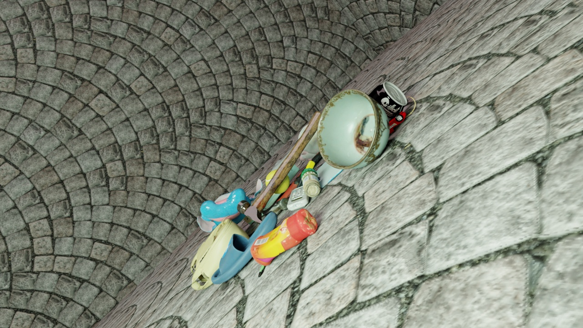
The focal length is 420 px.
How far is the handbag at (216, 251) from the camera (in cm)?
110.0
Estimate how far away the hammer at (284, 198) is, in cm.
122.1
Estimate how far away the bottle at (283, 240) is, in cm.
75.5
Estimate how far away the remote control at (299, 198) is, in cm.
99.7
